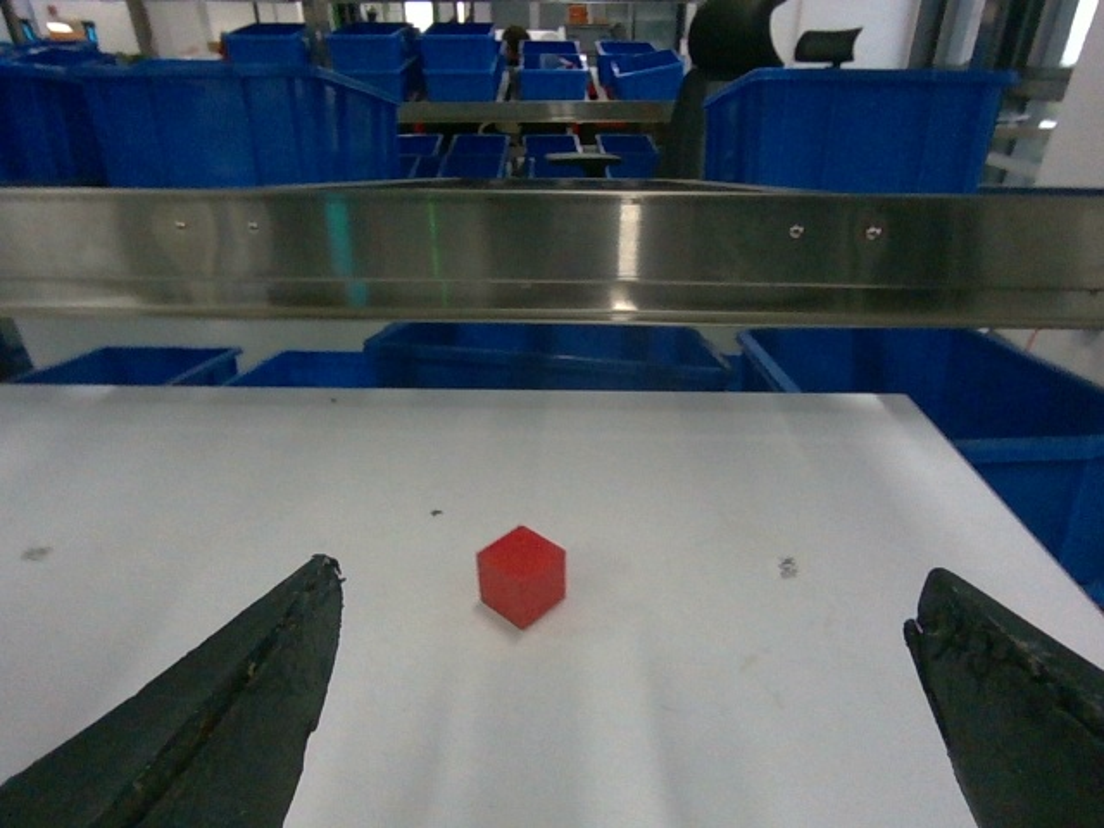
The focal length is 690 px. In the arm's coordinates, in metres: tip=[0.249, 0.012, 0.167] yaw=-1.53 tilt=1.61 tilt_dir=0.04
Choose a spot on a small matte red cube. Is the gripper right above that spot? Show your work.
Small matte red cube: pixel (520, 575)
Spot straight below the gripper: below the image
Offset right in the image: about -0.035 m
Offset up in the image: about 0.203 m
Image right, in the arm's axes = (cos(yaw), sin(yaw)) = (cos(-1.53), sin(-1.53)) = (0.041, -0.999)
Image up, in the arm's axes = (-sin(yaw), cos(yaw)) = (0.999, 0.041)
Move = offset right * image right + offset up * image up = -0.035 * (0.041, -0.999) + 0.203 * (0.999, 0.041) = (0.201, 0.043) m
Goal = tip + move = (0.249, 0.012) + (0.201, 0.043) = (0.450, 0.055) m
Length of the move = sqrt(0.201^2 + 0.043^2) = 0.206 m
Lined up (within 0.02 m)? 0.206 >= 0.02, so no
